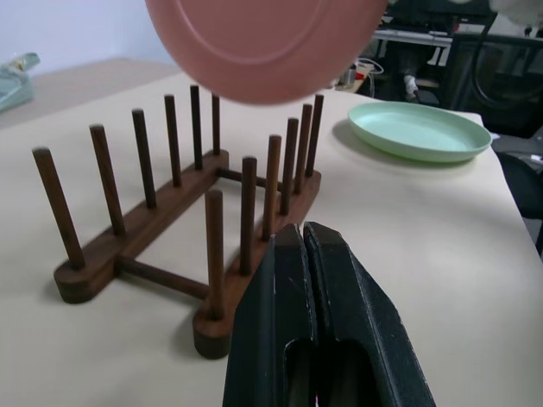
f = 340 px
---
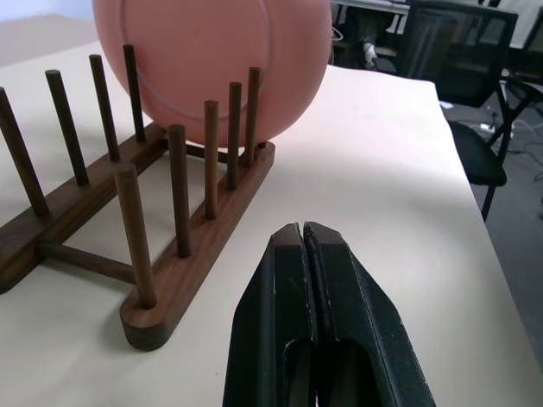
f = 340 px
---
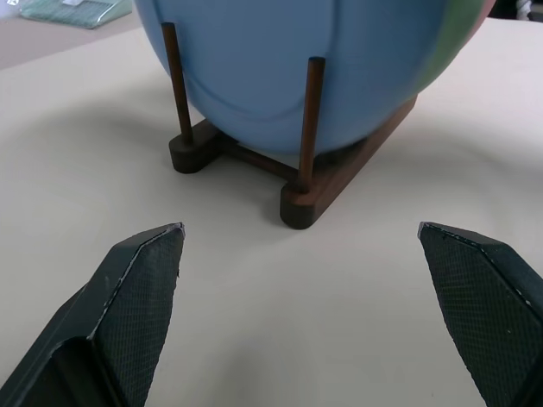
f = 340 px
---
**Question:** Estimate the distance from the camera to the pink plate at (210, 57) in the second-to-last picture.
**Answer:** around 25.3 cm

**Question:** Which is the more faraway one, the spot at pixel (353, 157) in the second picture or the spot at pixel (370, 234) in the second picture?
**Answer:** the spot at pixel (353, 157) in the second picture

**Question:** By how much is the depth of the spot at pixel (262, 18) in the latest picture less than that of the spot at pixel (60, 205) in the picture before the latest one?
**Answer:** 6.3 cm

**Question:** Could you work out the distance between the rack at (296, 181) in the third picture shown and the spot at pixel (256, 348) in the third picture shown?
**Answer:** around 10.7 cm

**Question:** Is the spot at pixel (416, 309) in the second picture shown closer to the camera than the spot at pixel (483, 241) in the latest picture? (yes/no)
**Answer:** no

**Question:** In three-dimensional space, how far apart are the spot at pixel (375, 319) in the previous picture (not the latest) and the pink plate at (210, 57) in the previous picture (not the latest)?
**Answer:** around 23.9 cm

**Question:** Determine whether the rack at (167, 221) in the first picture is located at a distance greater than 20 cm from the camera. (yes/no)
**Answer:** yes

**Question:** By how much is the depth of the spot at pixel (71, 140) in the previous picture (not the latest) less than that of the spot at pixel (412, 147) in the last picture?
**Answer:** 6.0 cm

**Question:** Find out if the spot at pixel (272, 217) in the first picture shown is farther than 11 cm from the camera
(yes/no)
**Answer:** yes

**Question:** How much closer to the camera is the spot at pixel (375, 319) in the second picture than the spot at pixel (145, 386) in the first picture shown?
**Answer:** 10.3 cm

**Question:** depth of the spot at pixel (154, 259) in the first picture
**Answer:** around 24.7 cm

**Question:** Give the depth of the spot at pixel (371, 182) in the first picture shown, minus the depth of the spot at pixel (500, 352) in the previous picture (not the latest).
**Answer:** 17.8 cm

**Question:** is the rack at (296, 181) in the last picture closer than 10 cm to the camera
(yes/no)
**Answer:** no

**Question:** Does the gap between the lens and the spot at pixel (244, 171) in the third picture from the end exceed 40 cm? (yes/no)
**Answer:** no

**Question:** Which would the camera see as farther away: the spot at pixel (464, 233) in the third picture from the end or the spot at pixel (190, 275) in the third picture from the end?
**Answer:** the spot at pixel (464, 233) in the third picture from the end

